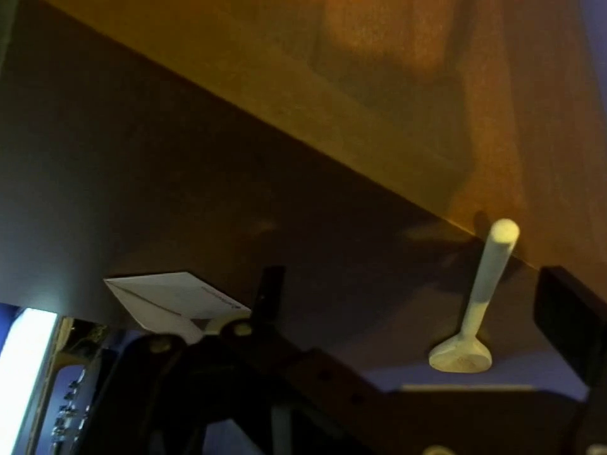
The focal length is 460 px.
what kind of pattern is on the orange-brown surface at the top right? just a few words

faint wood grain

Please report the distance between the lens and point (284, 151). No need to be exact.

The depth is 17 cm.

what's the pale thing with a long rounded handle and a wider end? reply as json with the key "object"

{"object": "spoon"}

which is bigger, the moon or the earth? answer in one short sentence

the earth is bigger than the moon.

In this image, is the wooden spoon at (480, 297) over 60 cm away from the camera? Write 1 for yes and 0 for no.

0

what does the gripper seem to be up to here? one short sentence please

it seems to be reaching toward a spoon, maybe to pick it up.

